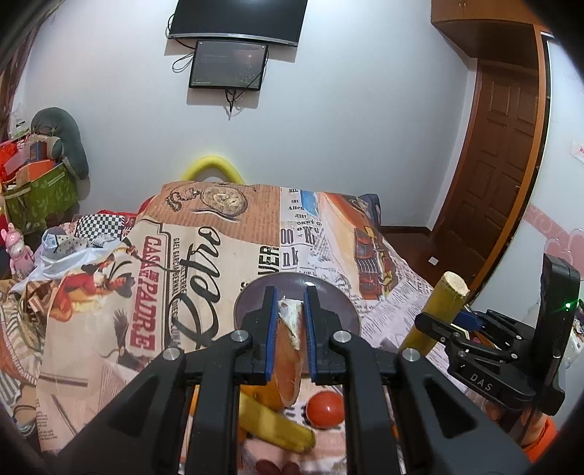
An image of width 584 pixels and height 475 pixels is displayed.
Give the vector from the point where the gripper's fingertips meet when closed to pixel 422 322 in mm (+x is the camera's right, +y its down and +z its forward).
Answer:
(119, 45, 39)

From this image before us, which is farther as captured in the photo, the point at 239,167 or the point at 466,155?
the point at 466,155

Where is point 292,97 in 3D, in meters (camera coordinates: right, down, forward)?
(0.002, -0.819, 1.150)

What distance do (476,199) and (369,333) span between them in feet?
6.535

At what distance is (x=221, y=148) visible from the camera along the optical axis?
3.961ft

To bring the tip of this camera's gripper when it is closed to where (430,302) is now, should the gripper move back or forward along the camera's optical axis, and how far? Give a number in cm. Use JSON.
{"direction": "forward", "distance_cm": 4.4}

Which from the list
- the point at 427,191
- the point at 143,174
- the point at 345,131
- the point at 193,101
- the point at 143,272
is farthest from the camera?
the point at 427,191

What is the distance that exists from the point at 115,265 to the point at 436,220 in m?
2.481

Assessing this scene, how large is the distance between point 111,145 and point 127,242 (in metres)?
1.136

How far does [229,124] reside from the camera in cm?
114.3

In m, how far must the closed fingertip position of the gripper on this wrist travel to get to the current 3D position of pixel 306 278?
0.272

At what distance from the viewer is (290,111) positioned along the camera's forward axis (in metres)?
1.199

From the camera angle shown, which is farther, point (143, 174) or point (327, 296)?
point (143, 174)

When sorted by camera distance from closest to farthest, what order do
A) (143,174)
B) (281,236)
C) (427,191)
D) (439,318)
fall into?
(439,318) < (281,236) < (143,174) < (427,191)

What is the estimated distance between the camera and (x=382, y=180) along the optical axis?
1649mm

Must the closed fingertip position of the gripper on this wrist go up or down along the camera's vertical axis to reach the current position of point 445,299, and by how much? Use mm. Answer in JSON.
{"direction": "down", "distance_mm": 22}

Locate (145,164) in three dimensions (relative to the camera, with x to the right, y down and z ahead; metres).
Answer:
(-0.890, -0.428, 1.097)

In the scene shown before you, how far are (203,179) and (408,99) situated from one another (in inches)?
62.11

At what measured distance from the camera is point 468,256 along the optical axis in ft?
5.292

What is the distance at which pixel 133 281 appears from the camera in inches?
11.35

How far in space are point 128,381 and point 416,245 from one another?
2.218 metres

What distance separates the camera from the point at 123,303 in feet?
0.833

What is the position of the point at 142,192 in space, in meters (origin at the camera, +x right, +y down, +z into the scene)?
(-0.955, -0.271, 1.175)

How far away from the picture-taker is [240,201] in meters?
0.598

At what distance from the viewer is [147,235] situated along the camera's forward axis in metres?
0.396

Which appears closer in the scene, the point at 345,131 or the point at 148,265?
the point at 148,265

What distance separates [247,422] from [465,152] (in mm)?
2378
